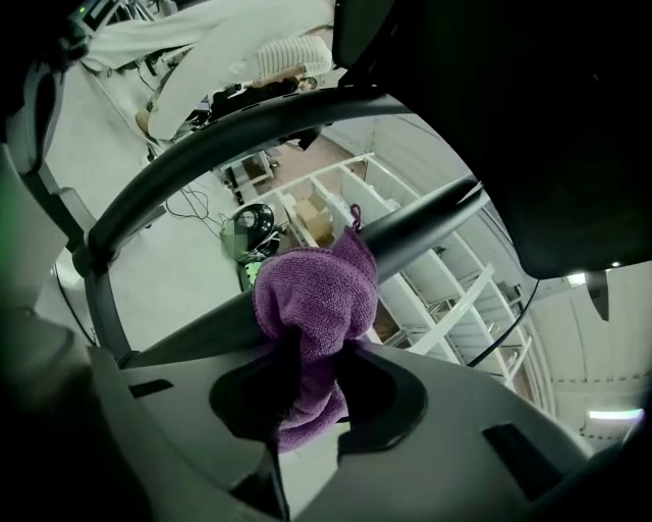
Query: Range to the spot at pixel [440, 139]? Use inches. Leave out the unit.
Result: 58.3
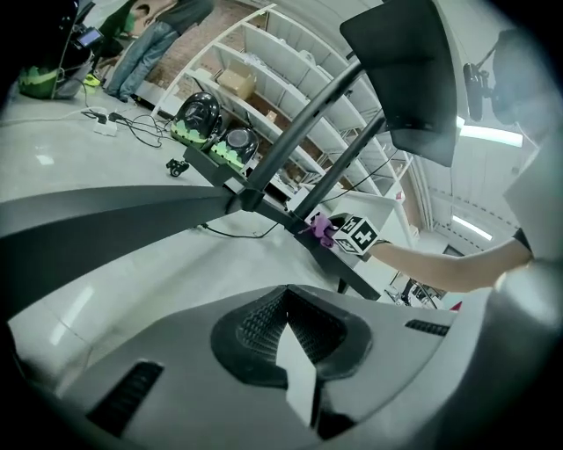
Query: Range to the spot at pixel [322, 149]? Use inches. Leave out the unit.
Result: 72.6
